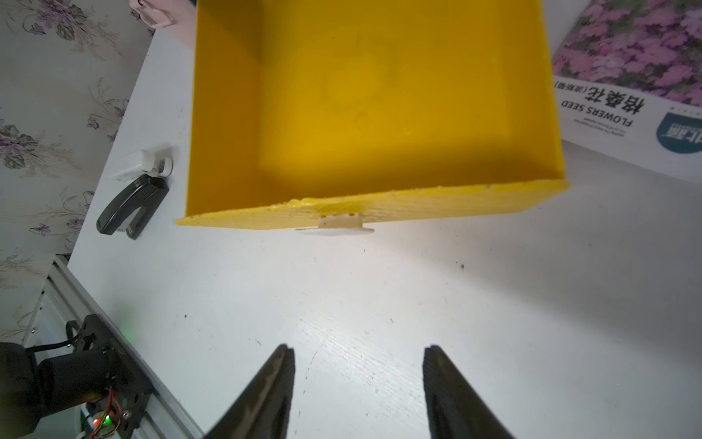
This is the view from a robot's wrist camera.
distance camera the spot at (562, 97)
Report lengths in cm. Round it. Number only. 18
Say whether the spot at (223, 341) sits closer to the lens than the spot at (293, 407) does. Nope
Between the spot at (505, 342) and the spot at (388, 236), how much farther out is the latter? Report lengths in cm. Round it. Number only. 5
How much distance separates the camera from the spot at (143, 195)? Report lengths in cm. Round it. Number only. 36
